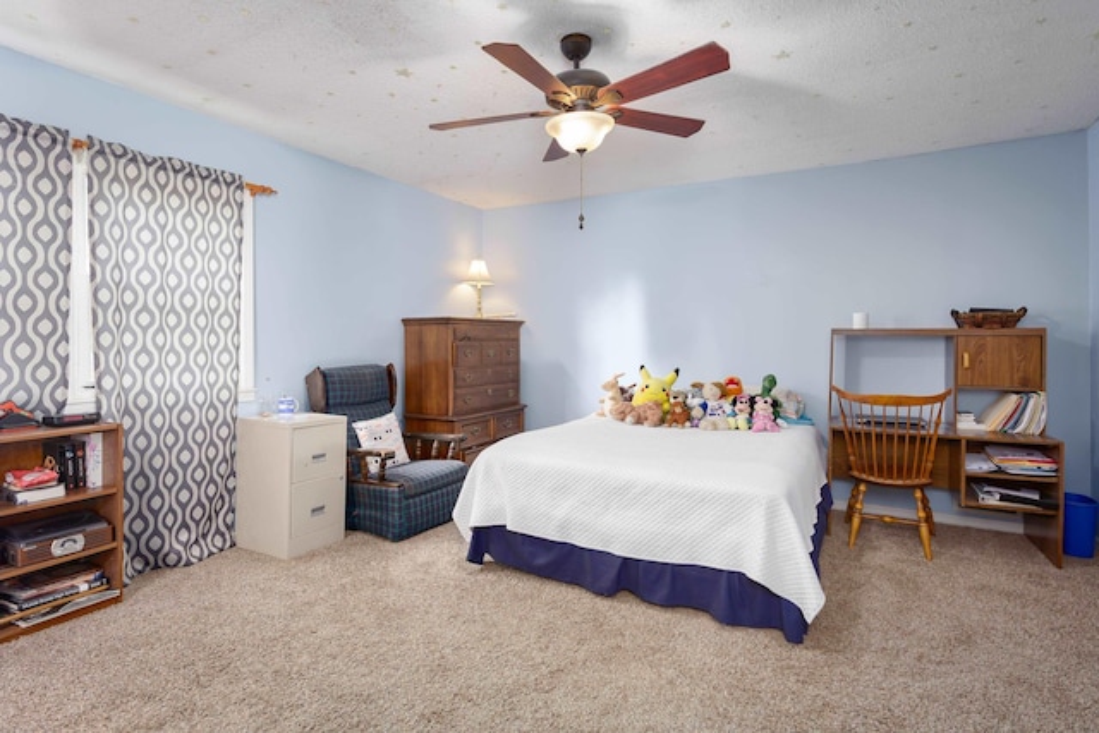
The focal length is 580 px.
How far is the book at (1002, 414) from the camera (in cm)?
363.1
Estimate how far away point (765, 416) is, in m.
3.774
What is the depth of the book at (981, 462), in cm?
351.2
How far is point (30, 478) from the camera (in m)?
2.545
